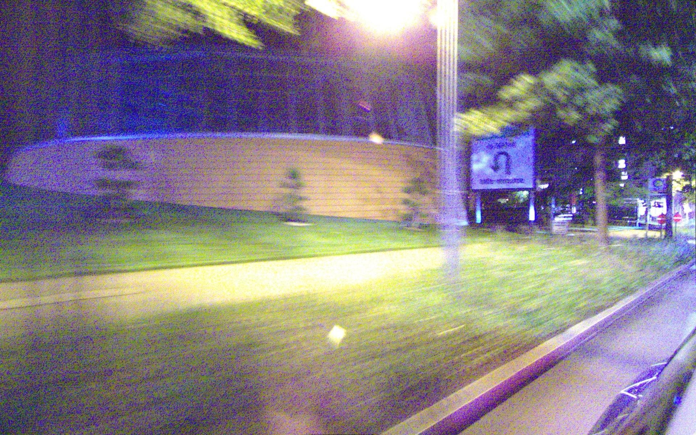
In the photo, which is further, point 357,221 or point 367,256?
point 357,221

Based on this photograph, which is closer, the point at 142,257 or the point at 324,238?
the point at 142,257

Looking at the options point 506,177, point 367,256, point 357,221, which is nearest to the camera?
point 367,256

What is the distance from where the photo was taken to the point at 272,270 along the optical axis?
7.27 meters

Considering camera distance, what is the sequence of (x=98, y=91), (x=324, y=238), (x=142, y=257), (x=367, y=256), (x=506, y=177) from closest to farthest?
(x=98, y=91) → (x=142, y=257) → (x=367, y=256) → (x=324, y=238) → (x=506, y=177)

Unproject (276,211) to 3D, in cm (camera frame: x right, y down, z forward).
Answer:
(-303, -7, 1641)

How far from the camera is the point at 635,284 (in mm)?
6748

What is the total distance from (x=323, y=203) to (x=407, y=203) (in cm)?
497

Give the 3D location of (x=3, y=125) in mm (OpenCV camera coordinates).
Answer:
(-24093, -5978, 25504)

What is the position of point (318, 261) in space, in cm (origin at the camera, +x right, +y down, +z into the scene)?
(-59, 111, 854)

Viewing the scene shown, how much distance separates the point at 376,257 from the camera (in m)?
9.69

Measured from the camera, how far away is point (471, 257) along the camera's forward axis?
618cm

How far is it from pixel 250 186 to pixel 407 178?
8.66m

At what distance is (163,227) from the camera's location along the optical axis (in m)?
10.6

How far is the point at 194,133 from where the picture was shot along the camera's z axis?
693 inches

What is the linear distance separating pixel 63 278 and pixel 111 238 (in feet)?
10.1

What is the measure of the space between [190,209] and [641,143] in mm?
23275

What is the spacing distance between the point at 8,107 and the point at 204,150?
1960 cm

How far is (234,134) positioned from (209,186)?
2.75 metres

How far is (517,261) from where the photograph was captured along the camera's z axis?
6724 mm

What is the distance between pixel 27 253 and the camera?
7024mm

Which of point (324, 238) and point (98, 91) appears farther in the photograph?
point (324, 238)

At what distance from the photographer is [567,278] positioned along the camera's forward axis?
6541 mm
